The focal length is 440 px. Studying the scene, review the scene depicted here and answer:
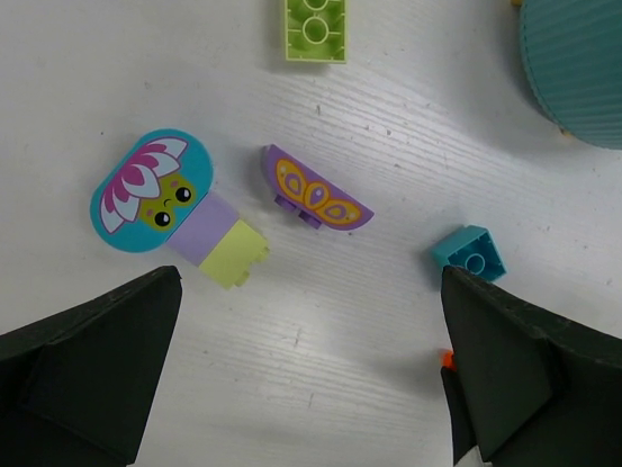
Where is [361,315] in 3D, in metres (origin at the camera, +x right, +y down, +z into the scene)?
(0.031, 0.050, 0.270)

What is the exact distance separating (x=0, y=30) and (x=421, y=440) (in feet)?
1.09

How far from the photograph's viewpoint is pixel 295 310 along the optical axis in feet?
0.86

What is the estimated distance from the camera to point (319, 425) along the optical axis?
0.908 feet

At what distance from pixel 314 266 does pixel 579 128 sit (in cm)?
16.8

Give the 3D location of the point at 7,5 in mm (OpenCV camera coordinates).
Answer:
(-143, -107, 208)

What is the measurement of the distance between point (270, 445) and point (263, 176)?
16.4 centimetres

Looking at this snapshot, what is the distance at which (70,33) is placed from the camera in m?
0.21

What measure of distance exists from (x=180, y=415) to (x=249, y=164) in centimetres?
15.0

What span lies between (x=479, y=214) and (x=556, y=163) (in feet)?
0.21

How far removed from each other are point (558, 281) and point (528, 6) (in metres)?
0.18

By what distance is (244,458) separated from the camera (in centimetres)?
27.0

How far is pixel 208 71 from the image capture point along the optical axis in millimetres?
230

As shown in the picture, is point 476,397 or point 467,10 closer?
point 476,397

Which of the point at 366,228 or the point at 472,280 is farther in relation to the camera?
the point at 366,228

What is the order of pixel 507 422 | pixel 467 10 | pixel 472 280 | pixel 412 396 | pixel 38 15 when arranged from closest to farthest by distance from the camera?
pixel 507 422 → pixel 472 280 → pixel 38 15 → pixel 467 10 → pixel 412 396

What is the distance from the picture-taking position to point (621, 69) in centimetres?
18.5

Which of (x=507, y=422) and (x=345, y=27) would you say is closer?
(x=507, y=422)

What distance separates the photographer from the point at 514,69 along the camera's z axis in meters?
0.26

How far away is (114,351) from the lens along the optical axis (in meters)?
0.11

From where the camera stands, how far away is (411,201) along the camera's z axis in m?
0.27

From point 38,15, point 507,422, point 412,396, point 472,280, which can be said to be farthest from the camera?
point 412,396

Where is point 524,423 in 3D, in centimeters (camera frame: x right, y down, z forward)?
(4.3, 3.9, 8.8)
